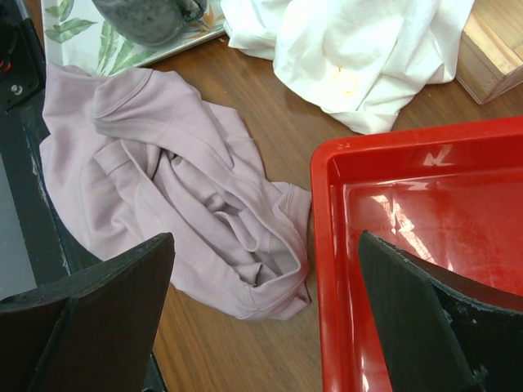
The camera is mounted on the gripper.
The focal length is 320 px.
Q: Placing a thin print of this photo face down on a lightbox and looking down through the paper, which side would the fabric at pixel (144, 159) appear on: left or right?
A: right
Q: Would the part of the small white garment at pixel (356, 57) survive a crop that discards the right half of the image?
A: no
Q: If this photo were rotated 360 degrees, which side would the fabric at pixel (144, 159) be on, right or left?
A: left
